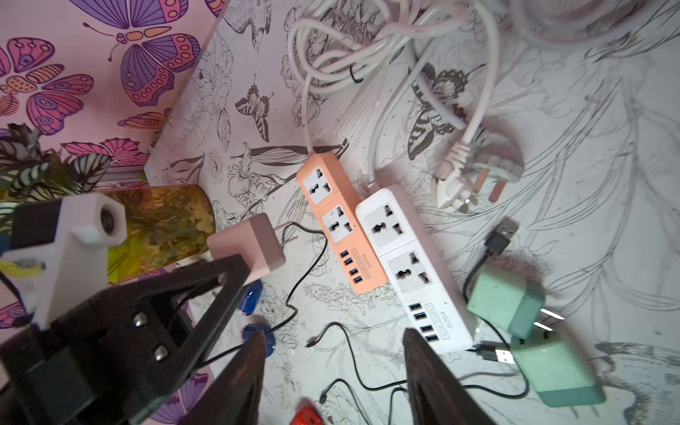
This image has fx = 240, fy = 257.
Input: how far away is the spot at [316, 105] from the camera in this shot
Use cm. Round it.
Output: approx. 31 cm
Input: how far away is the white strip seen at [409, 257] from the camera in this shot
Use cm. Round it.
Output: approx. 23 cm
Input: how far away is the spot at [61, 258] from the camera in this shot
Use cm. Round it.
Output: approx. 14 cm
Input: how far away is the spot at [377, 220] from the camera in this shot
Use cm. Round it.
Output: approx. 25 cm
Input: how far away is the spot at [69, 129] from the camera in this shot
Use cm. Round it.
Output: approx. 52 cm
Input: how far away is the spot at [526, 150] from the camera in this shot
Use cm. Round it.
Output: approx. 19 cm
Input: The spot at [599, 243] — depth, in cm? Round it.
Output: approx. 18 cm
